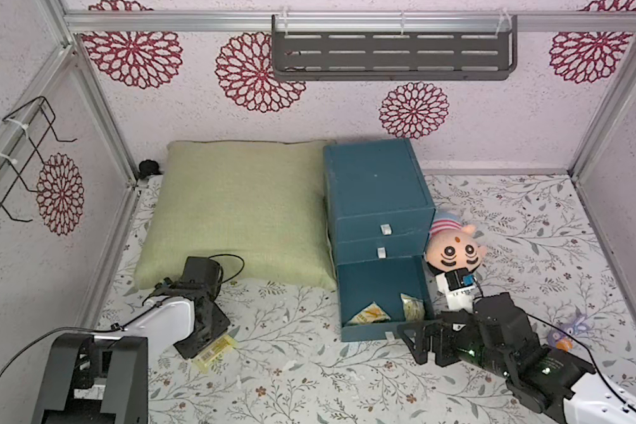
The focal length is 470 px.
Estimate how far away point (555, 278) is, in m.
1.04
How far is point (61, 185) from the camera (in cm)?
98.2
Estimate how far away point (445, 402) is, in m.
0.86
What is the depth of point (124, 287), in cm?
102.0
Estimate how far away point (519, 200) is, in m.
1.19
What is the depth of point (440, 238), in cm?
100.7
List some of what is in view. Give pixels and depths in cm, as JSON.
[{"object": "teal drawer cabinet", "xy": [380, 198], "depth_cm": 89.4}]
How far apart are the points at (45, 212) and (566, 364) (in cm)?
94.2
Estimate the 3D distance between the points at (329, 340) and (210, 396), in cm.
24.7
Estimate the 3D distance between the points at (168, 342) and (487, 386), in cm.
59.7
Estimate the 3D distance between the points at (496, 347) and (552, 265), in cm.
50.3
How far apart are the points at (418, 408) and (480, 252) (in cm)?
34.8
